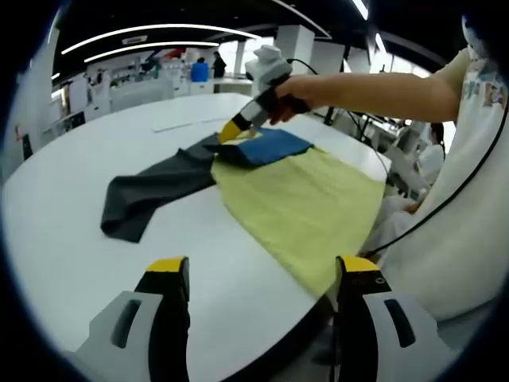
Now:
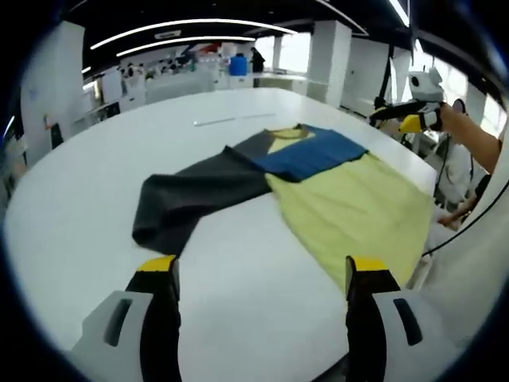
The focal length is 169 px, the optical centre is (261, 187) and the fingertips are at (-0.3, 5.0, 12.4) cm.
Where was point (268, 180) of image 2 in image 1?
[213, 174]
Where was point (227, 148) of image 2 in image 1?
[180, 150]
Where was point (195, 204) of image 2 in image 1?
[152, 197]
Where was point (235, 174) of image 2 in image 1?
[186, 172]
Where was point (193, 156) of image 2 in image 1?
[151, 158]
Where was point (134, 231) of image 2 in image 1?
[102, 224]
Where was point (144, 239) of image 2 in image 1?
[111, 230]
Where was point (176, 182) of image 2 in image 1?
[137, 181]
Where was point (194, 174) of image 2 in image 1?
[151, 174]
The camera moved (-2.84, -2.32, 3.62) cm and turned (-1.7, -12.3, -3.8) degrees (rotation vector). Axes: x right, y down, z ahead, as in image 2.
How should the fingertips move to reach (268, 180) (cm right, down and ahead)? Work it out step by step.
In image 1: (213, 174)
Lens distortion: small
Corrected for the turn = (213, 174) rotated by (1.7, 12.3, 3.8) degrees = (251, 168)
Disparity in x = 251 - 268 = -17 px
Pixels from centre = 251 - 261 = -10 px
Depth = (focal length * move right - pixels from centre * move ahead) / disparity = (169 * (-2.84) - (-10) * 3.62) / (-17) = (-479.96 - (-36.2)) / (-17) = -443.76 / (-17) = 26.1 cm
Right of the camera = (x - centre x) * depth / focal length = (268 - 261) * 26.1 / 169 = 1.1 cm
Down from the camera = (y - centre y) * depth / focal length = (180 - 187) * 26.1 / 169 = -1.1 cm
Offset = (right, down, depth) - fingertips = (1.1, -1.1, 26.1) - (-0.3, 5.0, 12.4) = (1.4, -6.1, 13.7) cm
Would closing now pinch that exact spot? no
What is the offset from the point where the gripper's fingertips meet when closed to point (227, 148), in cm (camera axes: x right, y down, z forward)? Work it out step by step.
In image 1: (180, 150)
Lens distortion: small
Corrected for the turn = (180, 150) rotated by (1.7, 12.3, 3.8) degrees = (223, 144)
Disparity in x = 223 - 227 = -4 px, too small to triangulate
Depth ≈ 32.9 cm
Right of the camera ≈ -6.6 cm
Down from the camera ≈ -7.8 cm
Offset = (right, down, depth) - fingertips = (-6.6, -7.8, 32.9) - (-0.3, 5.0, 12.4) = (-6.3, -12.8, 20.5) cm
Would closing now pinch that exact spot? no
